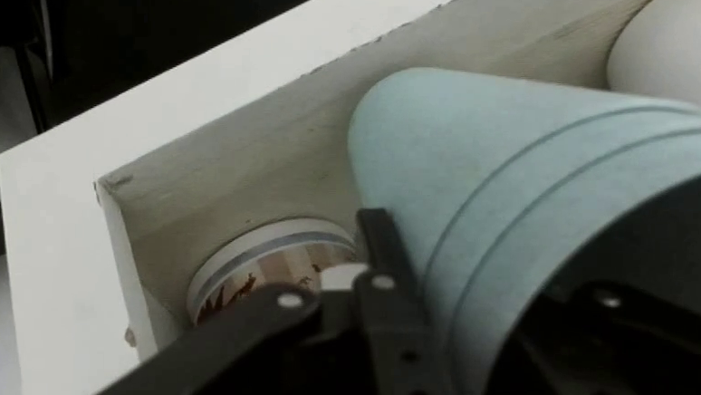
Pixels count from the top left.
Query: Along the viewing direction, how far away is the blue cups at x=496, y=183? Give it in millimetres. Just the number.
Result: 127
Query: What's the distance from my viewpoint to the spot at pixel x=37, y=25? Give it in millimetres. Just the number.
Result: 646
Query: Identify whichever of the cabinet at x=242, y=69 and the spot at pixel x=698, y=271 lies farther from the camera.
Result: cabinet at x=242, y=69
Query: From this vantage point, how far off is the spot at pixel x=459, y=67? Give it in millimetres. Just the number.
Result: 284
Query: How far back from the lens is the spot at pixel x=421, y=358? Give it in millimetres. Just the number.
Result: 99
Query: Tell me how far into the scene the spot at pixel x=26, y=291 sits, measured from the camera. Give it in millimetres. Just the number.
Result: 217
Query: If you measured from the camera, would the spot at pixel x=424, y=221 or the spot at pixel x=33, y=172 be closer?
Result: spot at pixel x=424, y=221
